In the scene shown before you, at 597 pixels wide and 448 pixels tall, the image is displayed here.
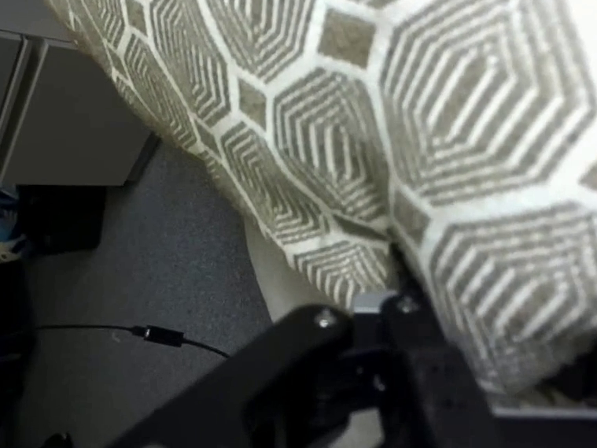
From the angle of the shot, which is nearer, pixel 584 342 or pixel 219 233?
pixel 584 342

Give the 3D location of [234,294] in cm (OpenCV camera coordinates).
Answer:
(-14.4, 16.2, 132.4)

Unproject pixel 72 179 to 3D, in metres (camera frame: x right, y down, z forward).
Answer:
(-0.597, -0.117, 1.577)

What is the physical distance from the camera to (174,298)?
1.525 m

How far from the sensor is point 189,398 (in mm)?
97

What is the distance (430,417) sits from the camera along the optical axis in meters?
0.084

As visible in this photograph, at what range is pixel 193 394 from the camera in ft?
0.321

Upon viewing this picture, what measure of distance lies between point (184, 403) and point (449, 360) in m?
0.045

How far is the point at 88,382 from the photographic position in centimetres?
195.7

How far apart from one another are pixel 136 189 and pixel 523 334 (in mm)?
1641

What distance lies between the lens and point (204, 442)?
0.087m

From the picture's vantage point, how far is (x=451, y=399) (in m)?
0.088

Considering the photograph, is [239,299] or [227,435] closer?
[227,435]

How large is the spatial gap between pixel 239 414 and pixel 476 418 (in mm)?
37

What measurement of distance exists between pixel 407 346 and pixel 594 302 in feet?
0.107

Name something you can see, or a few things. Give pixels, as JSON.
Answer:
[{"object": "pillow", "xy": [488, 79]}]

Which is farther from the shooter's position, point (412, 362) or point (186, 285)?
point (186, 285)

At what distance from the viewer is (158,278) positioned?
1578 millimetres
